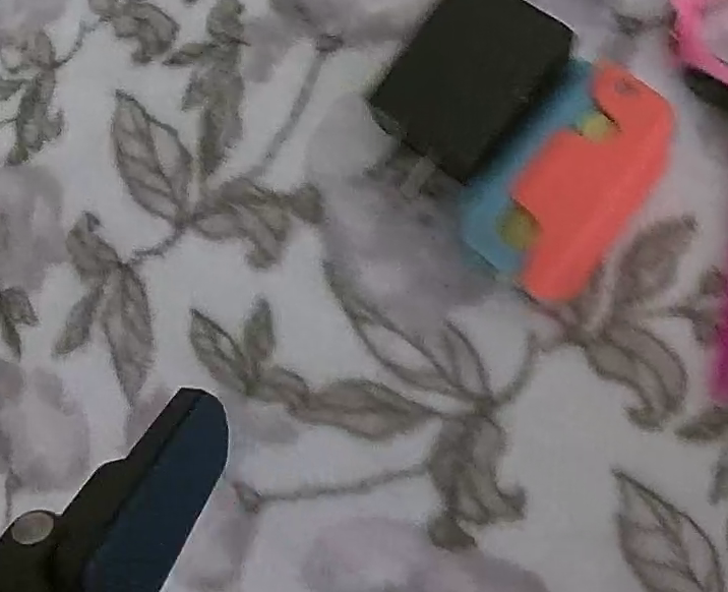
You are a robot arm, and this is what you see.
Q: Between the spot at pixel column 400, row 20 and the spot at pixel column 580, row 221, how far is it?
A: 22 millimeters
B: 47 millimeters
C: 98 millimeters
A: C: 98 millimeters
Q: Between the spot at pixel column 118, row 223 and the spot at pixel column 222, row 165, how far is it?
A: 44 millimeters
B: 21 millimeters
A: A: 44 millimeters
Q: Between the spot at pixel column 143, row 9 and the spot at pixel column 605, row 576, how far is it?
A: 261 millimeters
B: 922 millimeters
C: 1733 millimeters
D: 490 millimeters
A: A: 261 millimeters
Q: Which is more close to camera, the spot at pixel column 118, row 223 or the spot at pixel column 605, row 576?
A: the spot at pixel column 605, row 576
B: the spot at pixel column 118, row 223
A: A: the spot at pixel column 605, row 576
